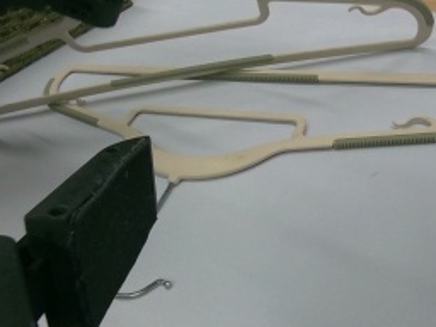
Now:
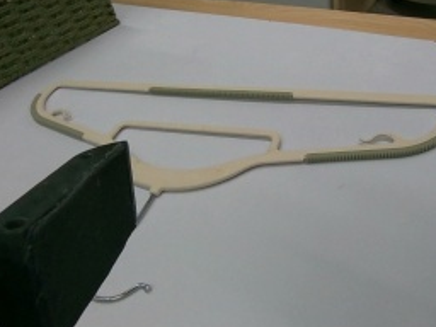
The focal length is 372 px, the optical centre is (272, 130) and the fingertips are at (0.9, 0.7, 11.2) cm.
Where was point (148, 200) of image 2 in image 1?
[167, 189]
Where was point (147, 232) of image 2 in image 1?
[167, 223]
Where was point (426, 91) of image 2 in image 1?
out of view
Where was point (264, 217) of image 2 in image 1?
[291, 207]
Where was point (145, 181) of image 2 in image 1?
[163, 169]
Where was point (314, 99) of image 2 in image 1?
[342, 81]
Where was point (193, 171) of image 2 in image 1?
[213, 158]
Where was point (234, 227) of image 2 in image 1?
[258, 218]
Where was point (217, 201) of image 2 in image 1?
[238, 190]
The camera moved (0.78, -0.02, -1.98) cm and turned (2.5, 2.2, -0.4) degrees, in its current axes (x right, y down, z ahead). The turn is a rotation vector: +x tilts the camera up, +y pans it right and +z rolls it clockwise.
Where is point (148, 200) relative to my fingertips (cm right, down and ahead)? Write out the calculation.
Match in image 1: (167, 189)
Lens distortion: small
With the camera's turn undone = (167, 189) rotated by (-2.5, -2.2, 0.4) degrees = (150, 206)
Shift in y = 206 - 200 = 6 px, too small to triangulate
Estimated depth ≈ 26.1 cm
Right of the camera = (x - centre x) * depth / focal length = (148 - 272) * 26.1 / 372 = -8.7 cm
Down from the camera = (y - centre y) * depth / focal length = (200 - 130) * 26.1 / 372 = 4.9 cm
Offset = (right, down, depth) - fingertips = (-8.7, 4.9, 26.1) - (0.9, 0.7, 11.2) = (-9.6, 4.2, 14.9) cm
Between the fingers? no
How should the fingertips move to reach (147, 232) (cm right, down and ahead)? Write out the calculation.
Match in image 1: (167, 223)
Lens distortion: small, but the parallax is too slight for a reliable depth
Estimated depth ≈ 24.1 cm
Right of the camera = (x - centre x) * depth / focal length = (147 - 272) * 24.1 / 372 = -8.1 cm
Down from the camera = (y - centre y) * depth / focal length = (232 - 130) * 24.1 / 372 = 6.6 cm
Offset = (right, down, depth) - fingertips = (-8.1, 6.6, 24.1) - (0.9, 0.7, 11.2) = (-9.0, 5.9, 12.9) cm
Between the fingers? no
